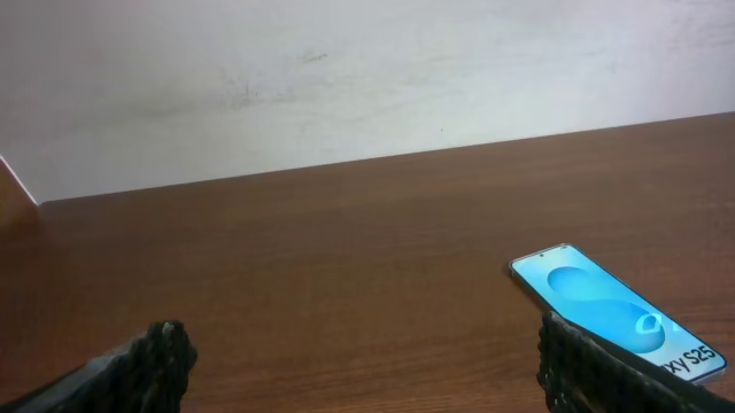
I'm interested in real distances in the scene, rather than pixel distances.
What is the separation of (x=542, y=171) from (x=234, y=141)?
469 mm

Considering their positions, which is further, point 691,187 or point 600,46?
point 600,46

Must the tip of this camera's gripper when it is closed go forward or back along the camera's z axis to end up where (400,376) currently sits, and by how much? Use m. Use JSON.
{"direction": "forward", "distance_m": 0.178}

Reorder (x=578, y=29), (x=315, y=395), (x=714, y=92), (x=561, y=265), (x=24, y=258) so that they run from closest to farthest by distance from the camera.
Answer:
(x=315, y=395), (x=561, y=265), (x=24, y=258), (x=578, y=29), (x=714, y=92)

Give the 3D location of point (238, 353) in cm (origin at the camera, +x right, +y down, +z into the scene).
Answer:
(-10.8, 12.2, 30.9)

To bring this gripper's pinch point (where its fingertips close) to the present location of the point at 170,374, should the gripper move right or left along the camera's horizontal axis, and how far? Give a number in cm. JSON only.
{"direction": "left", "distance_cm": 4.6}

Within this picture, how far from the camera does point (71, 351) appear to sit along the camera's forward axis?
1.089 feet

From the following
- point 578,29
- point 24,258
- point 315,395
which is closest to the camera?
point 315,395

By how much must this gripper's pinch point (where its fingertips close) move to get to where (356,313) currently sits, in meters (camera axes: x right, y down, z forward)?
(-0.009, 0.061, 0.236)

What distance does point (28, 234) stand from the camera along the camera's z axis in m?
0.538

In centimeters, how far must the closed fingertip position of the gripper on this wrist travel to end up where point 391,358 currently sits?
21.0

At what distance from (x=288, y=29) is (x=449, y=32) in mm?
229

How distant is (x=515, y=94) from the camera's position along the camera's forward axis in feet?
1.912

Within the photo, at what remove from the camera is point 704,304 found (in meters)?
0.294

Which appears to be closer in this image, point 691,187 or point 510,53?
point 691,187

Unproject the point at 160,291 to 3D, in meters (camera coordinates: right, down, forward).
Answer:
(-0.218, 0.089, 0.389)

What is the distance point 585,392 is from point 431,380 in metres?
0.206

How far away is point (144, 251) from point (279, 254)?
0.183 meters

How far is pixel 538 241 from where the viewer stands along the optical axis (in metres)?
0.388

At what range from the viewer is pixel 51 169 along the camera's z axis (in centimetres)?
61.1

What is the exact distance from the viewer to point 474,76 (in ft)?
1.860

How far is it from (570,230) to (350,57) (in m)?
0.374

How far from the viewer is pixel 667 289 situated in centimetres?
31.1

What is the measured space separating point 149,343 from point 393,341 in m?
0.245

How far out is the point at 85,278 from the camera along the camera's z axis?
42.8 cm

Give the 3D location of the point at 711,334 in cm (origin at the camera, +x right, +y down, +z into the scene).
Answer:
(25.2, 9.3, 27.1)

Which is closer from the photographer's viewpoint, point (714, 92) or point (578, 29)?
point (578, 29)
